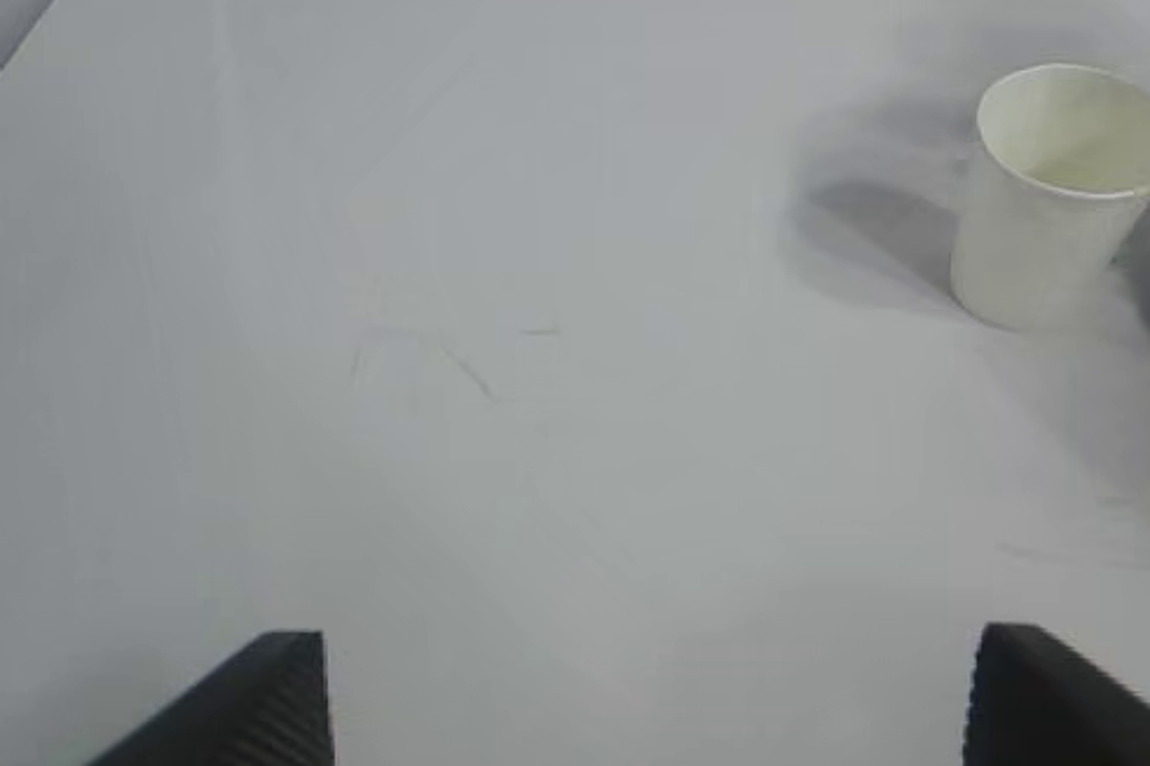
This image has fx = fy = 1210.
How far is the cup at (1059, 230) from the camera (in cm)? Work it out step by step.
Physical size ≈ 9.5 cm
Opposite edges: (1043, 324), (1087, 68)
Size in the image = √((1087 − 1043)² + (324 − 68)²) = 260 px
Distance from the camera = focal length × physical size / size in the image = 1210 × 9.5 / 260 = 44.2 cm
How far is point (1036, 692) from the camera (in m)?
0.105
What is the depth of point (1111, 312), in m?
0.485
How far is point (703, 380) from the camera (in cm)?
46.0
